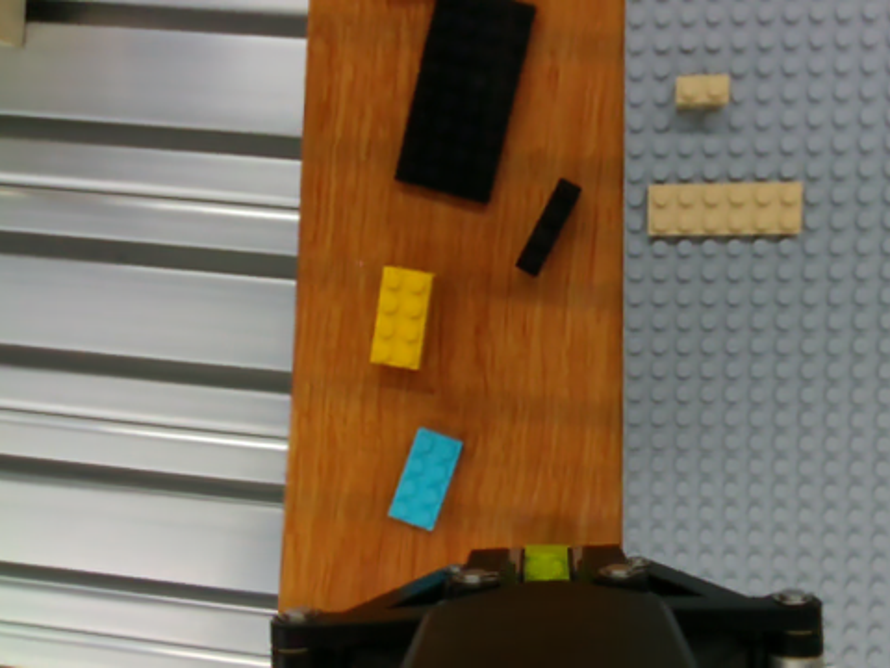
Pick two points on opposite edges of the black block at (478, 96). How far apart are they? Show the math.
True size: about 3.2 cm
Endpoints: (417, 82), (513, 105)
Size in pixels = sqrt((513 - 417)^2 + (105 - 82)^2) = 99 px
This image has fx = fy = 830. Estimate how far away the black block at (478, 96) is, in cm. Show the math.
Distance from the camera = focal length * true size / size in pixels = 830 * 3.2 / 99 = 26.8 cm
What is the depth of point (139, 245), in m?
0.290
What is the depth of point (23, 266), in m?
0.294
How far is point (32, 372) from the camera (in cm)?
29.8
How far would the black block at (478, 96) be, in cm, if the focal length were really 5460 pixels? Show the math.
Distance from the camera = focal length * true size / size in pixels = 5460 * 3.2 / 99 = 176.5 cm
